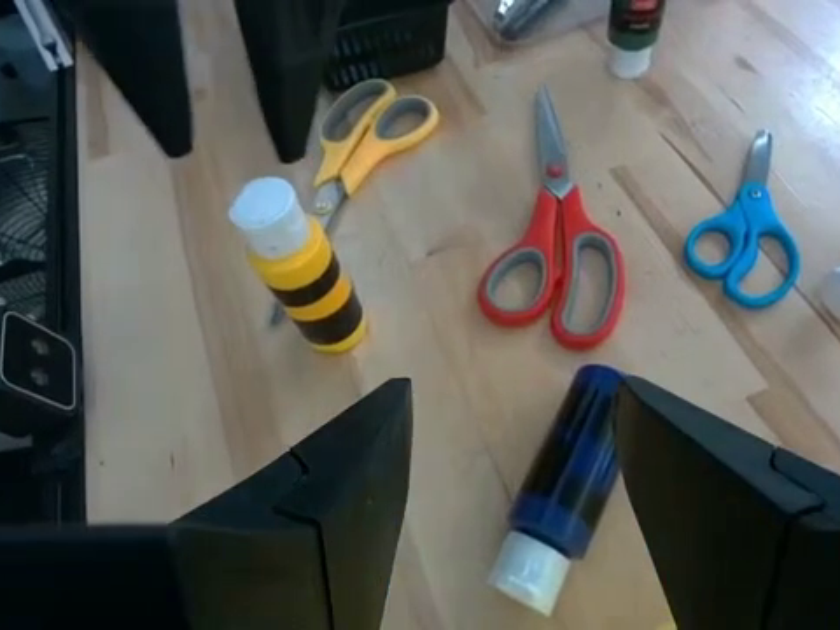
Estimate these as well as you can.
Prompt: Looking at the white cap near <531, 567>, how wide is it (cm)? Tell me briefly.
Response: In reality, the white cap near <531, 567> is 2.5cm wide.

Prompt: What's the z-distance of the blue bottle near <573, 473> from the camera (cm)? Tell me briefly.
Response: The distance from the camera to the blue bottle near <573, 473> is 22.4cm.

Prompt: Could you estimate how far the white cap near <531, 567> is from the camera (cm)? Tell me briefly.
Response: Measured from the camera, the white cap near <531, 567> is 21.0cm away.

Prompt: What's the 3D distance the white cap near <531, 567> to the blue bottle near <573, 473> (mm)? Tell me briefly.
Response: distance from the white cap near <531, 567> to the blue bottle near <573, 473> is roughly 39mm

